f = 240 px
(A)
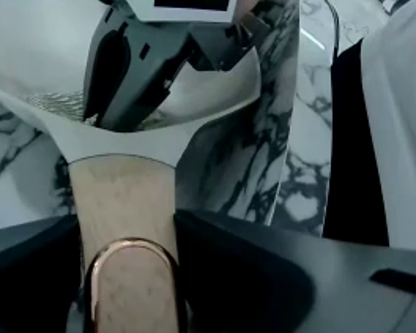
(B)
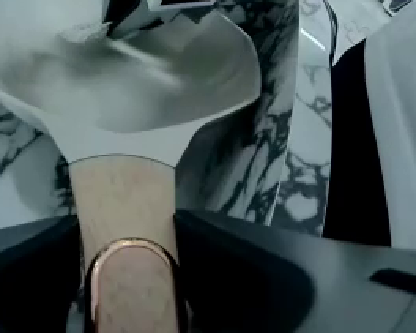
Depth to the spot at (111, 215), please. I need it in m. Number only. 0.098
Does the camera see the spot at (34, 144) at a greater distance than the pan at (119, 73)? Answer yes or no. no
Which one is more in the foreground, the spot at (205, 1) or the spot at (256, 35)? spot at (205, 1)
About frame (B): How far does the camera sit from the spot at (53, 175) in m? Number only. 0.224
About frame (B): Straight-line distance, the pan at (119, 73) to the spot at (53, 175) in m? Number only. 0.164
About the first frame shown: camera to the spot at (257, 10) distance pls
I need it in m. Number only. 0.299
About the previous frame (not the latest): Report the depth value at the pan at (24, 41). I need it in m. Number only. 0.206
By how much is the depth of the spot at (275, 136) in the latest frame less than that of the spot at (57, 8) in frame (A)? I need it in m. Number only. 0.080
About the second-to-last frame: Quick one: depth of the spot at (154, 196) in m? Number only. 0.109
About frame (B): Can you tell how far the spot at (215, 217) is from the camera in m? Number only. 0.093
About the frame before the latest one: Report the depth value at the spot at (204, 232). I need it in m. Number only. 0.086
